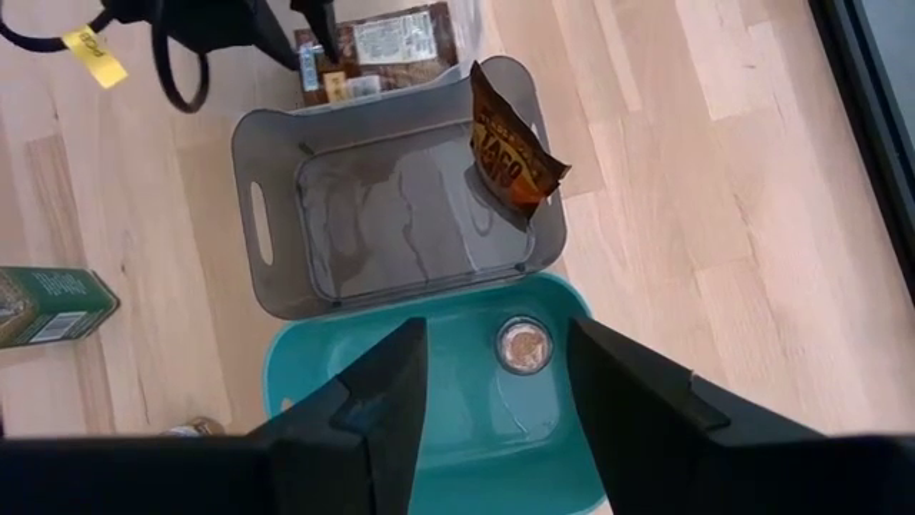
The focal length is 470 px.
> When the green-lidded spice jar is dragged toward the photo's centre, which side of it trails, right or left?
Left
> Would it be wrong to say the gripper is to the left of the green-lidded spice jar in the wrist camera image?
Yes
